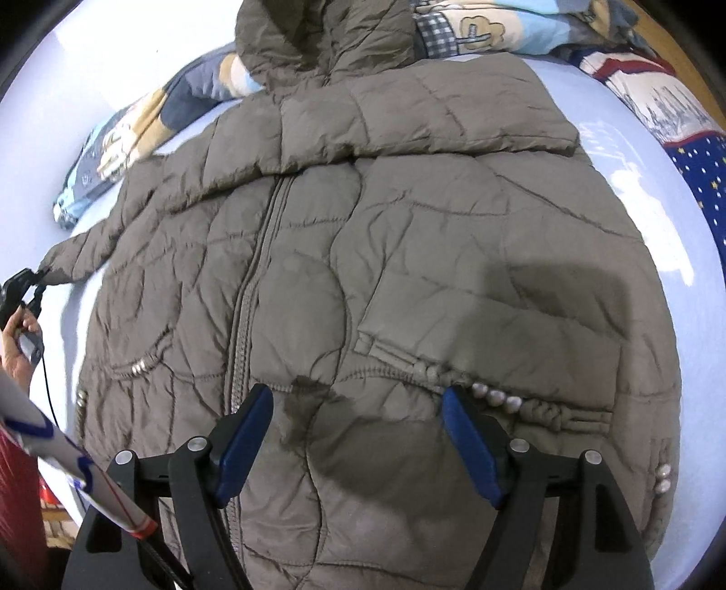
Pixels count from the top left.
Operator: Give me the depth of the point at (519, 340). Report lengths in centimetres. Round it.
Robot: 11 centimetres.
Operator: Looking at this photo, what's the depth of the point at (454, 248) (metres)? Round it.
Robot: 0.14 metres.
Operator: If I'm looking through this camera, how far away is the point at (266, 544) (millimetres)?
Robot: 99 millimetres.
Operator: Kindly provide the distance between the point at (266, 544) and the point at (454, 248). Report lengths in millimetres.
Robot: 185 millimetres.
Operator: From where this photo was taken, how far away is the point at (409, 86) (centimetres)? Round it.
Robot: 20 centimetres.
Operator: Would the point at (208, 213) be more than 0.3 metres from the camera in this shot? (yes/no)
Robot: No.
